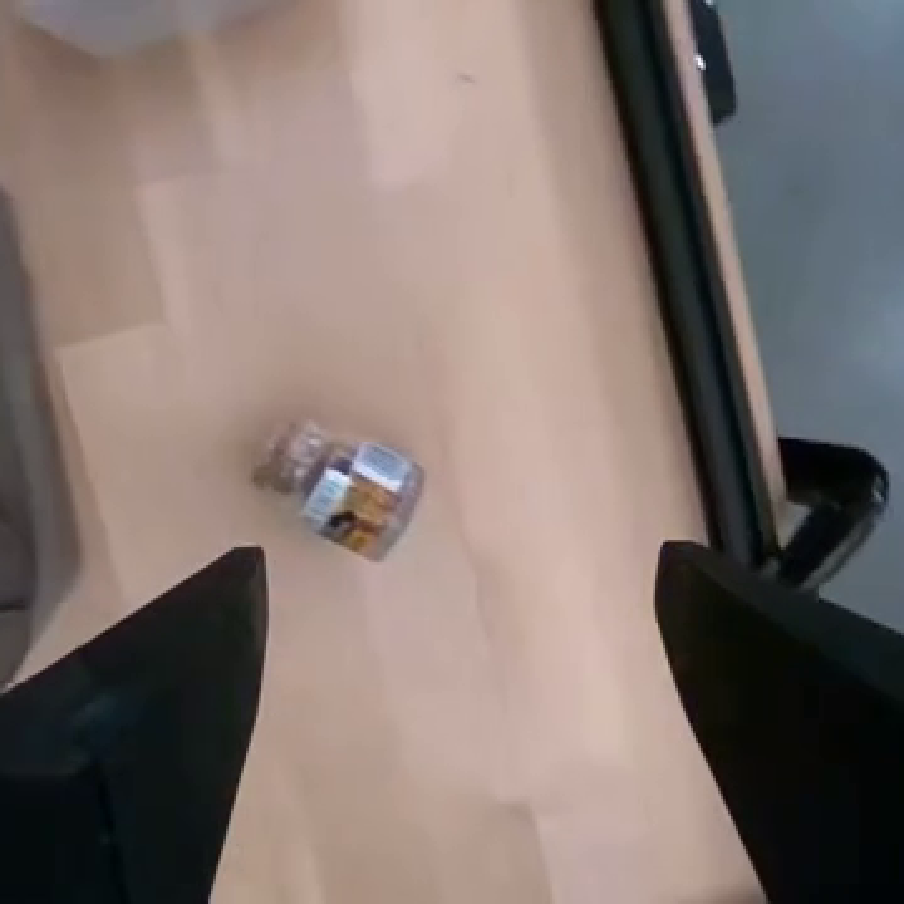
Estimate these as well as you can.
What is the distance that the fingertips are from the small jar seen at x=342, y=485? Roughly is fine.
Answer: about 187 millimetres
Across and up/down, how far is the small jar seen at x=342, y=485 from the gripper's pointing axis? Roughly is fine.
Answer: left 21 millimetres / down 59 millimetres
